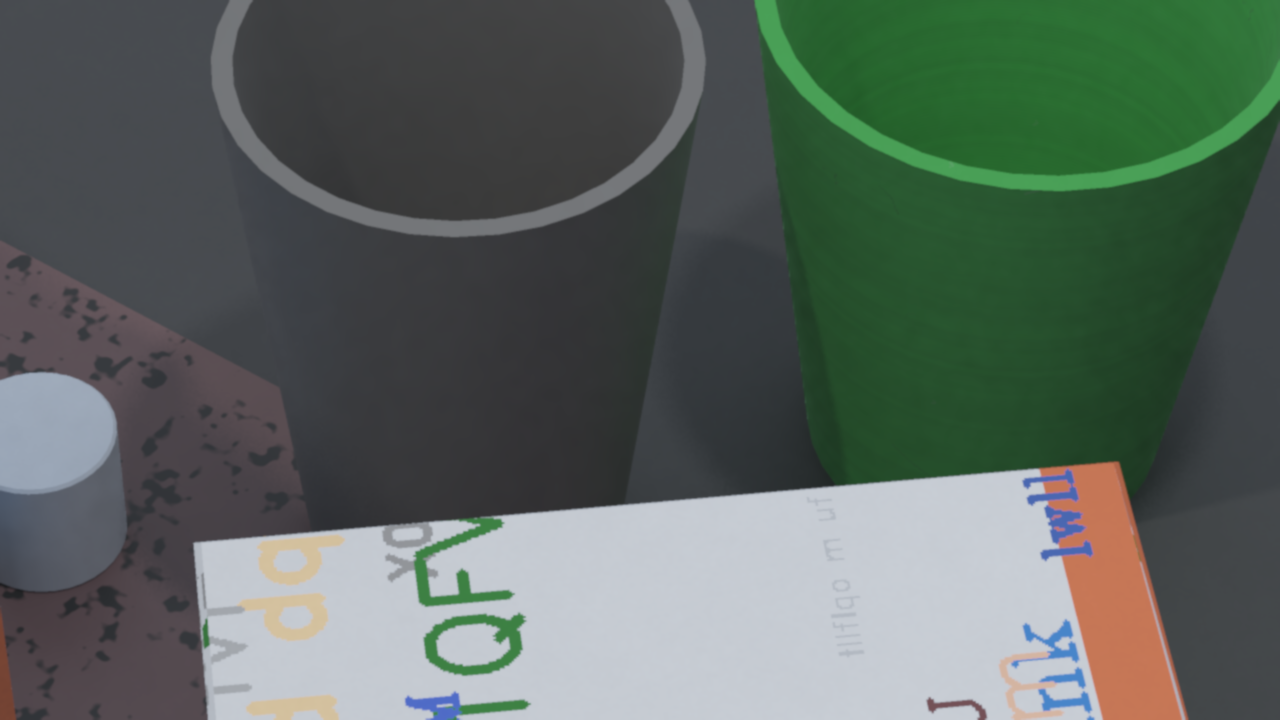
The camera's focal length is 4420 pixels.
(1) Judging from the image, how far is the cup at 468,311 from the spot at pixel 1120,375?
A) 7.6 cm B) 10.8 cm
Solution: B
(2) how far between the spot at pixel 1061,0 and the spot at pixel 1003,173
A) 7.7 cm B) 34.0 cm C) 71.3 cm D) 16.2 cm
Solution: A
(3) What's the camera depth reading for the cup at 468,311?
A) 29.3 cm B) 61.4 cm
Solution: B
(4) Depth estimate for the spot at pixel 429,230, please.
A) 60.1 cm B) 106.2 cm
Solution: A
